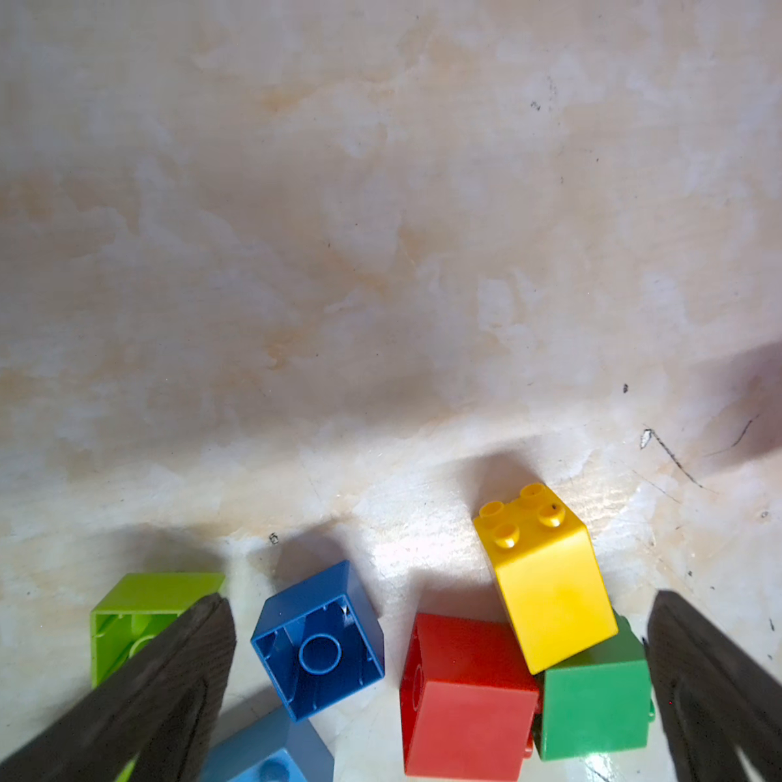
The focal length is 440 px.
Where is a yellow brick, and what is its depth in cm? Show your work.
Location: (534, 535)
Opposite edges: (501, 591), (594, 555)
Apparent size = √((594 - 501)² + (591 - 555)²) = 100 px
Physical size ≈ 3.1 cm
Distance = focal length · physical size / apparent size = 440 · 3.1 / 100 = 13.6 cm
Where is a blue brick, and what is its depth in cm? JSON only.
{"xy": [317, 639], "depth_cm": 14.3}
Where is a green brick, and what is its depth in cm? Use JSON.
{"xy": [595, 715], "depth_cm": 14.5}
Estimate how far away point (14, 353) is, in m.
0.14
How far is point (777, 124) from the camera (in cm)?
16.3
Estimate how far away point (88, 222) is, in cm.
13.4
